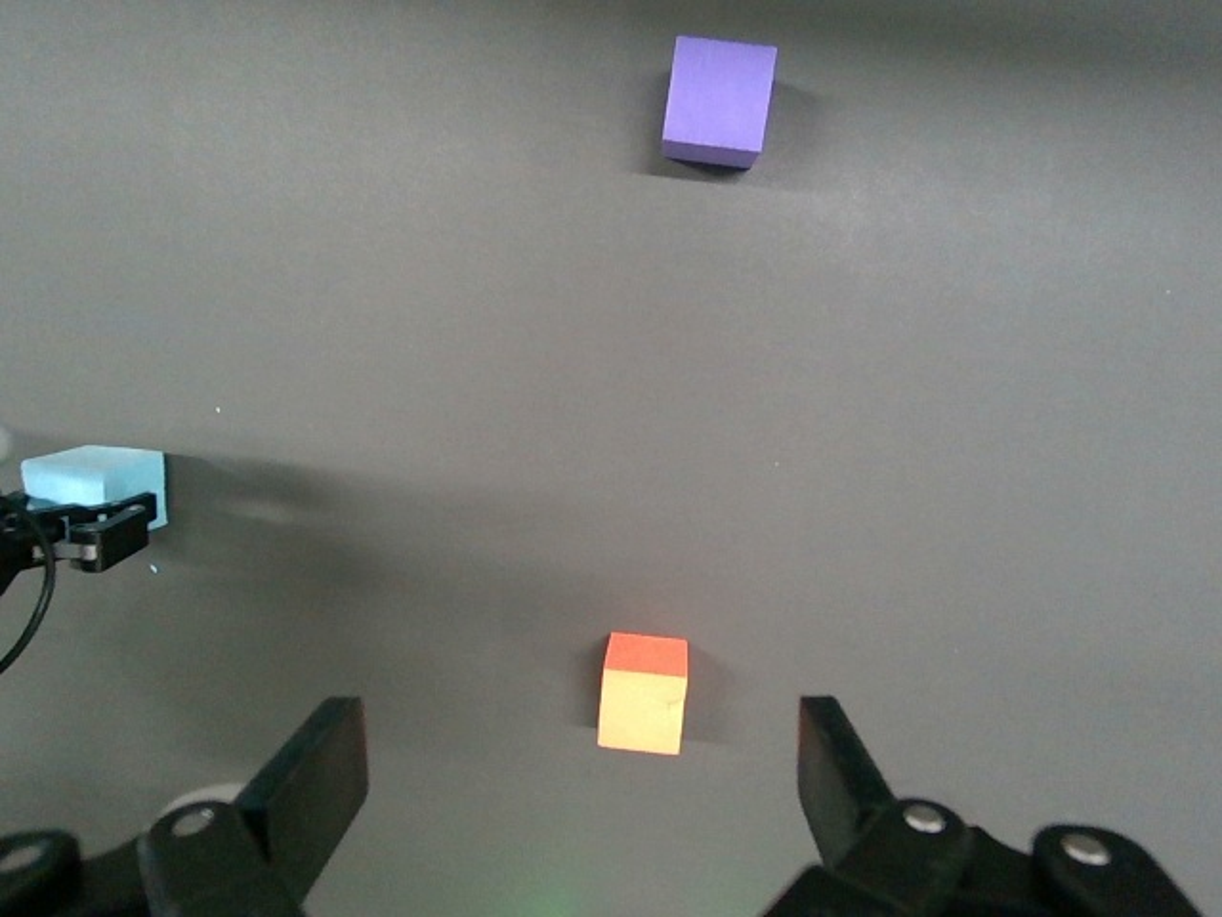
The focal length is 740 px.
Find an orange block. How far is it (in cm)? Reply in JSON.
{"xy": [642, 694], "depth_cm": 53.0}
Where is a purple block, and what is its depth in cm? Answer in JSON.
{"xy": [720, 100], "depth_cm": 44.5}
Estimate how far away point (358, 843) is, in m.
0.636
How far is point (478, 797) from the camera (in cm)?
61.8
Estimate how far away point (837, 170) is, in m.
0.499
